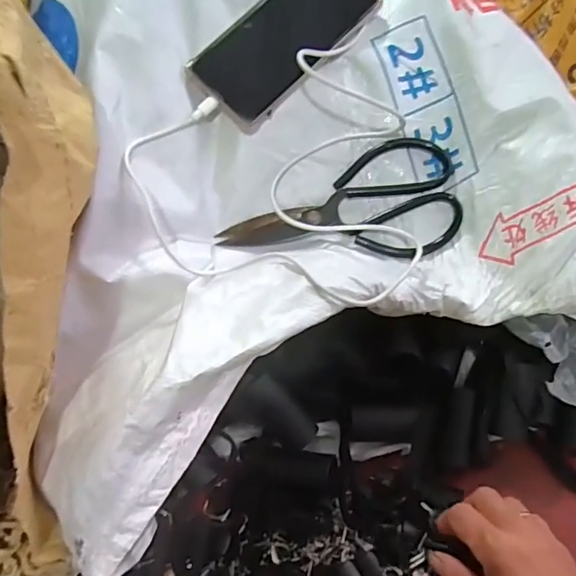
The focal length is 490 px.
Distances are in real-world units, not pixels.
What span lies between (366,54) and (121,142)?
21.8 centimetres

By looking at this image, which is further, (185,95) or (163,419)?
(185,95)

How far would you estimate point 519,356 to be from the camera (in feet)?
1.28

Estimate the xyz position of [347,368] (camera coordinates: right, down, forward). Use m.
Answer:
(0.047, 0.065, 0.396)

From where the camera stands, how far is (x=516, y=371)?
1.271 feet

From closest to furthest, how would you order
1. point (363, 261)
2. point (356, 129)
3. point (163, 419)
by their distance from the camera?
point (163, 419)
point (363, 261)
point (356, 129)

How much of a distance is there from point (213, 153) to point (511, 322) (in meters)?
0.28

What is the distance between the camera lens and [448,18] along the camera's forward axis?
42.1 cm

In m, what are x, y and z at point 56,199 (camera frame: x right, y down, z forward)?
(-0.119, -0.045, 0.253)

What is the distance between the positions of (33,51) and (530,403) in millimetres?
427

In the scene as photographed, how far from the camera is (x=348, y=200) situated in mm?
428

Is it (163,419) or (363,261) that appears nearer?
(163,419)

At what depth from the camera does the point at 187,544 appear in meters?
0.34

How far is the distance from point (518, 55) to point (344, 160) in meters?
0.17

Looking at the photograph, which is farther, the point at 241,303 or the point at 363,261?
the point at 363,261

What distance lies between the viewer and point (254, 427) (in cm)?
38.8

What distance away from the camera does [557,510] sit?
1.240ft

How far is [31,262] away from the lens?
0.809 ft

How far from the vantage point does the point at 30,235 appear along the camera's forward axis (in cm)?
24.2

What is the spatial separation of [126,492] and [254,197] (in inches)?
10.09

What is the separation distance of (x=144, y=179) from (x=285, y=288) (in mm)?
151

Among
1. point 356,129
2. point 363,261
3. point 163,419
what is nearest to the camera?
point 163,419

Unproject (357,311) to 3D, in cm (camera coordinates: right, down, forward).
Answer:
(5.6, 1.9, 39.8)
